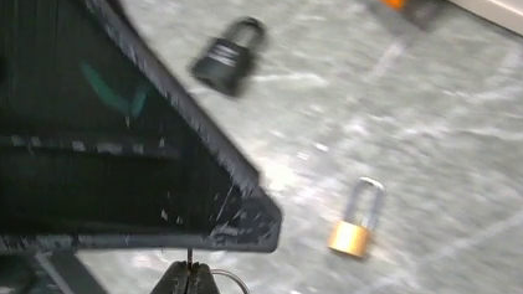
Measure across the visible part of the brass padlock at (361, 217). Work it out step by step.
Physical size ≈ 2.9 cm
Edges: (345, 212), (376, 223)
Apparent size = sqrt((376 - 345)^2 + (223 - 212)^2) = 33 px
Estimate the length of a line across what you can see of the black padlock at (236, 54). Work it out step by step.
Physical size ≈ 5.1 cm
Edges: (213, 41), (253, 65)
Apparent size = sqrt((253 - 213)^2 + (65 - 41)^2) = 47 px
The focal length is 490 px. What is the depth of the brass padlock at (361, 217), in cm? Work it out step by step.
Depth = focal length * physical size / apparent size = 490 * 2.9 / 33 = 43.1 cm
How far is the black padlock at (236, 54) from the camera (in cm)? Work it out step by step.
Depth = focal length * physical size / apparent size = 490 * 5.1 / 47 = 53.2 cm
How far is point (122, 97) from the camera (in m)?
0.11
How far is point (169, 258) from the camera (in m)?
0.50
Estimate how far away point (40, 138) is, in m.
0.11
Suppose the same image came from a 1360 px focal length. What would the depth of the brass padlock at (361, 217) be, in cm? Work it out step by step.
Depth = focal length * physical size / apparent size = 1360 * 2.9 / 33 = 119.5 cm
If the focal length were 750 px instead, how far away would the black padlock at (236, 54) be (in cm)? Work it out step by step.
Depth = focal length * physical size / apparent size = 750 * 5.1 / 47 = 81.4 cm
